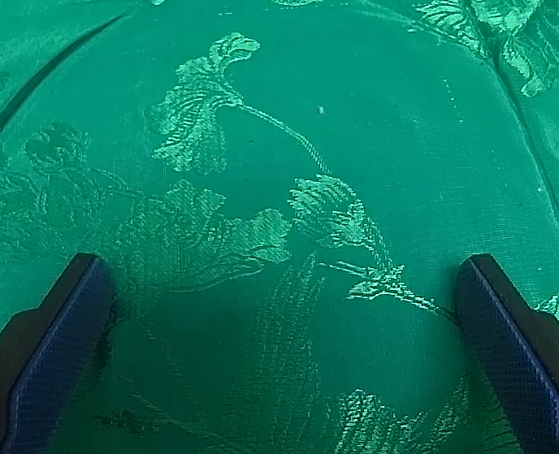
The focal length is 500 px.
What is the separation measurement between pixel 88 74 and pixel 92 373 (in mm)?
98

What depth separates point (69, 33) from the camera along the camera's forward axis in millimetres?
163

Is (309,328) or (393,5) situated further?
(393,5)

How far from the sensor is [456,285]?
0.117 m

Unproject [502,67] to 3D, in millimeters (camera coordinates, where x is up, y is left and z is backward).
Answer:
(52, -77, -153)

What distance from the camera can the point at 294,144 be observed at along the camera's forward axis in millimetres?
140

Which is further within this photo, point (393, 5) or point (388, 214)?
point (393, 5)

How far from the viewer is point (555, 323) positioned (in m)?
0.088

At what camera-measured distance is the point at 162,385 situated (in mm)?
111

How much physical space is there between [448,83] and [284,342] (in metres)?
0.096

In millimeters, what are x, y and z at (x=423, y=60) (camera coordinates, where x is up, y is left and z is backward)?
(54, -48, -154)

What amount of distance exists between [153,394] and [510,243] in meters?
0.097

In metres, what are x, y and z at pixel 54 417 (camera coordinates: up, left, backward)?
(-0.037, 0.041, -0.082)

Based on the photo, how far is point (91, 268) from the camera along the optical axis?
0.354 feet

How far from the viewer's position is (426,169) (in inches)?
5.33

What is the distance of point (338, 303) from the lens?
0.392ft

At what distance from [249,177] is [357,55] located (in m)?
0.057

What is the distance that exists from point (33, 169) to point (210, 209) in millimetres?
57

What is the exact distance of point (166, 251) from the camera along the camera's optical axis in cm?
12.6

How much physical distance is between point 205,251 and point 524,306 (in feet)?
0.251

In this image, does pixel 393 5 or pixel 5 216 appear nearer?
pixel 5 216
